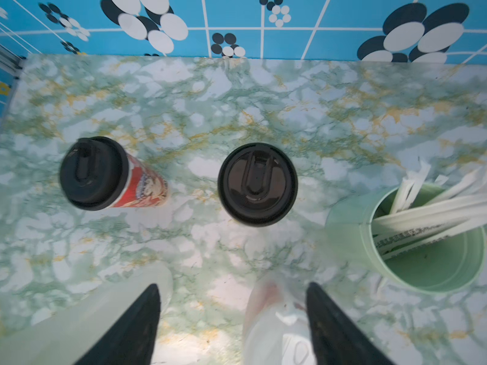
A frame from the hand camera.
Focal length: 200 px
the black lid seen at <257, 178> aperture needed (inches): 3.3
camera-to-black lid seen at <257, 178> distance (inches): 8.4
